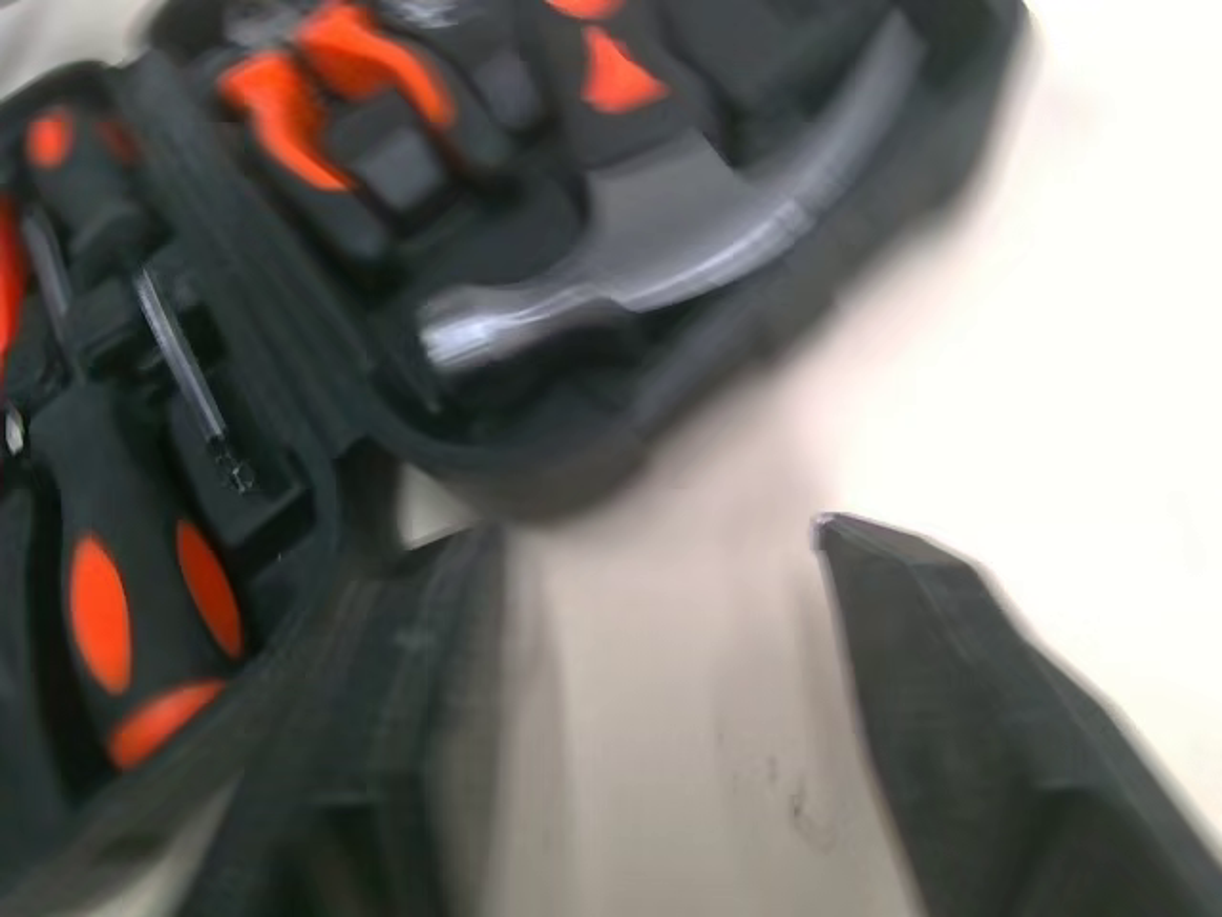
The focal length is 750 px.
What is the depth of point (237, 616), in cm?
13.1
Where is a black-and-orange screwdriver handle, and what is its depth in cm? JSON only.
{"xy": [90, 199], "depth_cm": 18.3}
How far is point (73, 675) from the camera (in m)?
0.126
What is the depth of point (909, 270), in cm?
13.8
